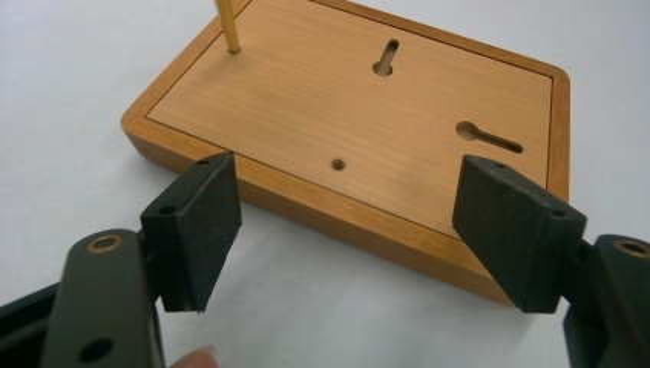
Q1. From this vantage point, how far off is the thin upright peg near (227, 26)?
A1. 140 mm.

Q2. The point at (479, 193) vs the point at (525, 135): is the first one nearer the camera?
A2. Yes.

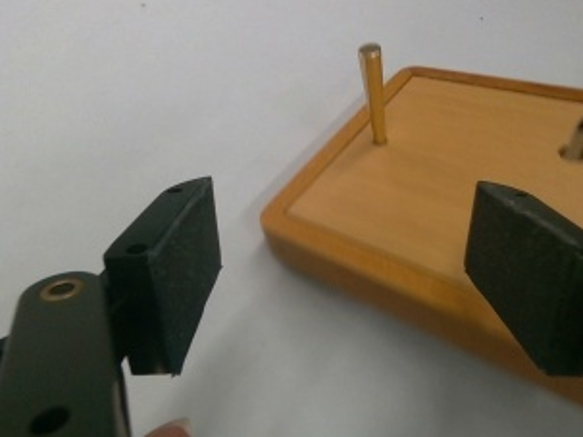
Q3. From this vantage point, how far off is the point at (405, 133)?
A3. 187 mm.

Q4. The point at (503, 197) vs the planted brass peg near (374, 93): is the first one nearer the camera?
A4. Yes.

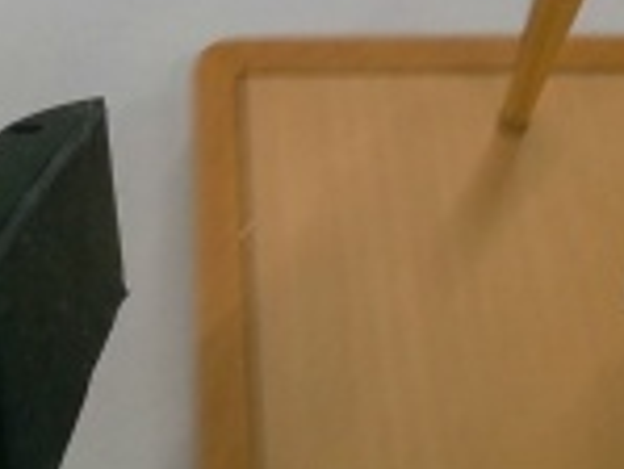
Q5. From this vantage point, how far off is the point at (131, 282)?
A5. 171 mm.

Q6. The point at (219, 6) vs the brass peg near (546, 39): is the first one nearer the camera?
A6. No.

